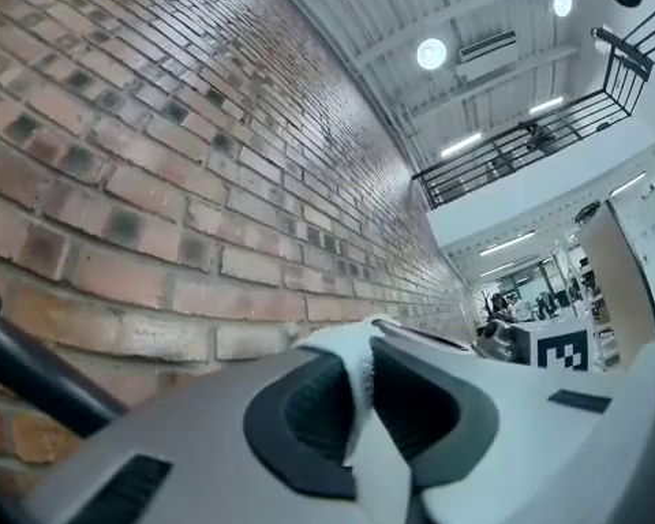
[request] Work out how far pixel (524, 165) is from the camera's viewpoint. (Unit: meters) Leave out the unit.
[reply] 2.021
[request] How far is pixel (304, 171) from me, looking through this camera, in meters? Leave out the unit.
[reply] 0.566
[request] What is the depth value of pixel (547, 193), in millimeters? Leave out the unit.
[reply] 1792
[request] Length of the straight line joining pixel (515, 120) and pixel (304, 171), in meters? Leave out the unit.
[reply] 7.029
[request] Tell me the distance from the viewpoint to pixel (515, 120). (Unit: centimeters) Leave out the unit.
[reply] 347.6
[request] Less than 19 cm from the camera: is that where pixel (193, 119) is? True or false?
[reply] false
